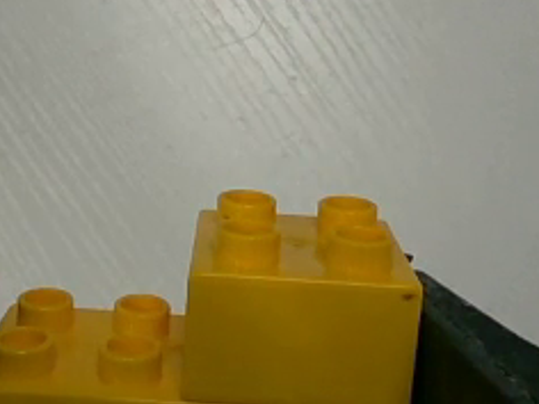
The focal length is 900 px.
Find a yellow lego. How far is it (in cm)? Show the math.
Location: (304, 304)
Endpoints: (189, 294), (419, 309)
Span in pixels = √((419 − 189)² + (309 − 294)²) = 230 px
Physical span ≈ 3.1 cm
Distance = focal length × physical span ÷ span in pixels = 900 × 3.1 ÷ 230 = 12.1 cm
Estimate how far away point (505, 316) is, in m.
0.273
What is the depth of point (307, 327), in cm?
12.2
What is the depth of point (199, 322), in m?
0.123
